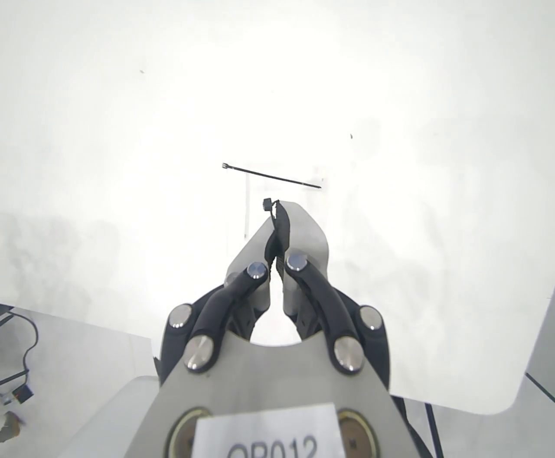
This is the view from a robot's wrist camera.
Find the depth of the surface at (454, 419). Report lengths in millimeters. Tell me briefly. From where the picture was taken, the surface at (454, 419) is about 994 millimeters away.
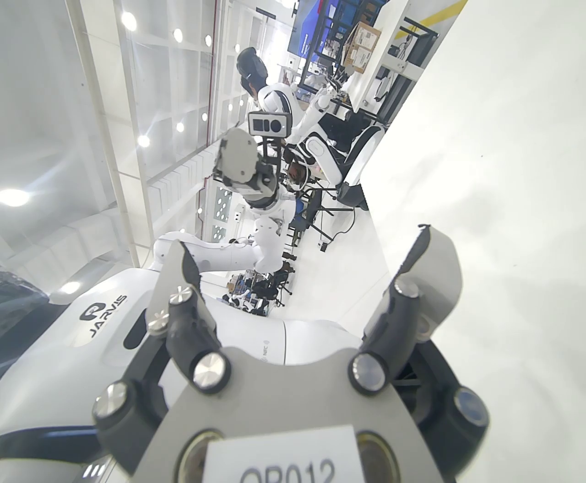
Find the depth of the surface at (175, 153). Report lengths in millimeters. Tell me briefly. From where the picture was taken, the surface at (175, 153) is about 4430 millimeters away.
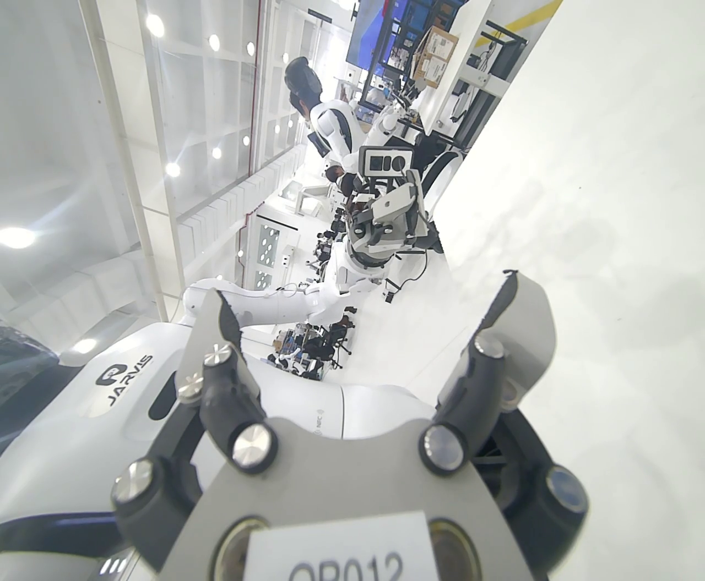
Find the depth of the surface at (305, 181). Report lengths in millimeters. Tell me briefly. From where the picture was taken, the surface at (305, 181) is about 5620 millimeters away.
